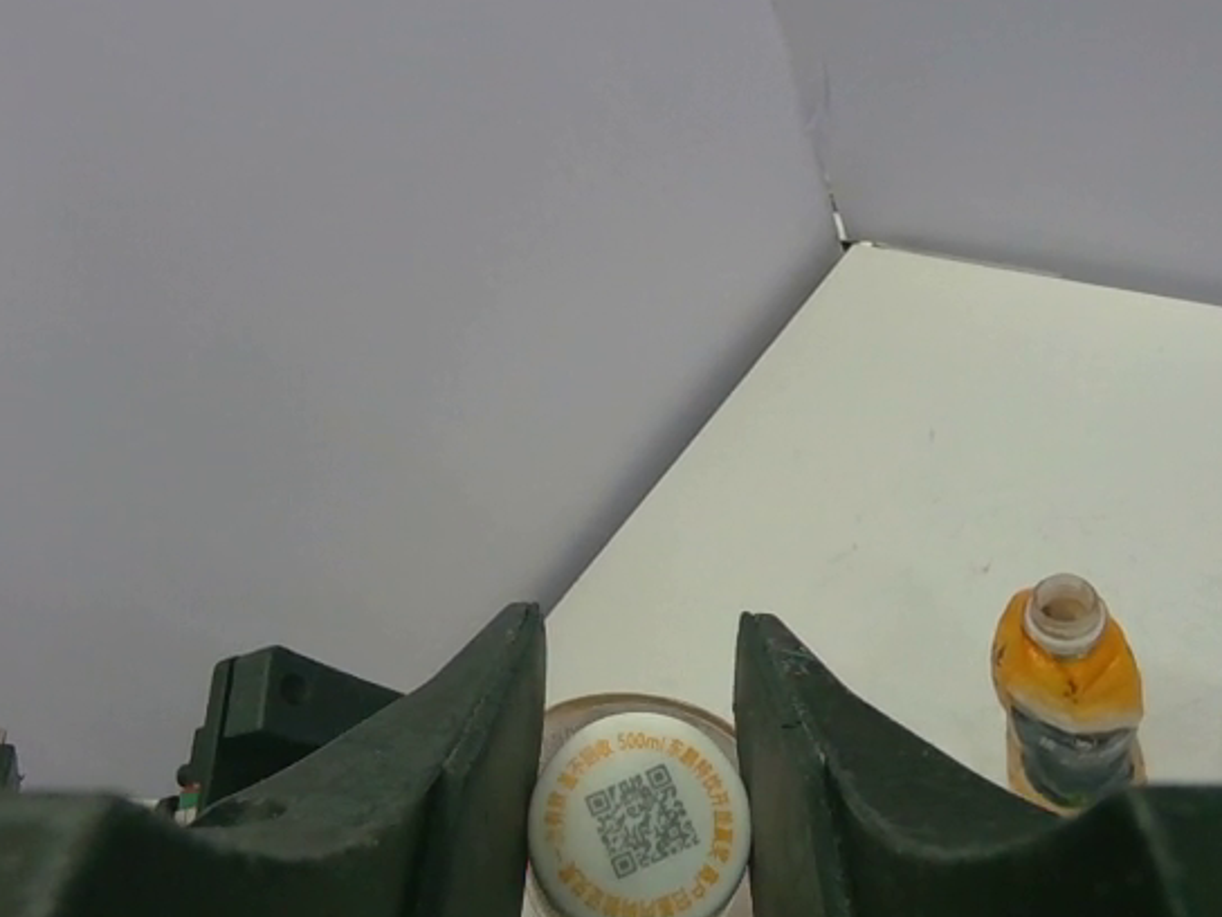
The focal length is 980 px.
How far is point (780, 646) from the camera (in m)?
0.125
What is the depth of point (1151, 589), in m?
0.614
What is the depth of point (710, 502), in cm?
79.8
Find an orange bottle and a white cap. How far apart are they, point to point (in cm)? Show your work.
Orange bottle: pixel (1065, 673), depth ≈ 40.8 cm
White cap: pixel (641, 814), depth ≈ 12.9 cm
Offset across the image ≈ 17.6 cm
Depth offset = 40.8 − 12.9 = 27.9 cm
Distance = √(offset across the image² + depth offset²) = √(17.6² + 27.9²) = 33.0 cm
